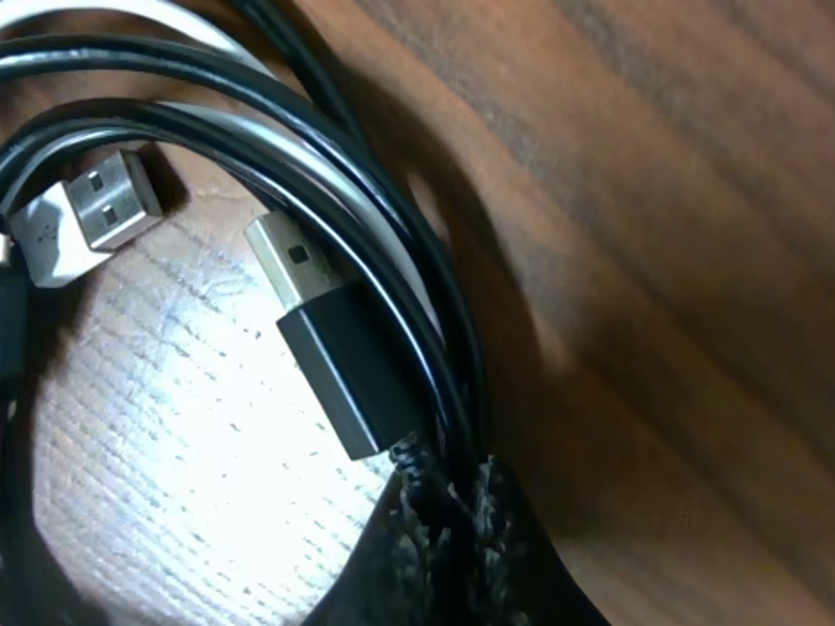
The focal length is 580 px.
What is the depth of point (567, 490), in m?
0.098
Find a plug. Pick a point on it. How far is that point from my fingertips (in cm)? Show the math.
Where the fingertips would meet: pixel (436, 532), depth ~ 9.5 cm
Plug: pixel (338, 331), depth ~ 8.6 cm
Forward = object depth - fingertip depth = 8.6 - 9.5 = -0.9 cm
Right of the fingertips ~ -1.4 cm
Down from the fingertips ~ -3.3 cm
Straight-line distance = sqrt(forward**2 + right**2 + down**2) = sqrt((-0.9)**2 + (-1.4)**2 + (-3.3)**2) = 3.7 cm
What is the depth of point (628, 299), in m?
0.089
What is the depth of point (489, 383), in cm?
9.6
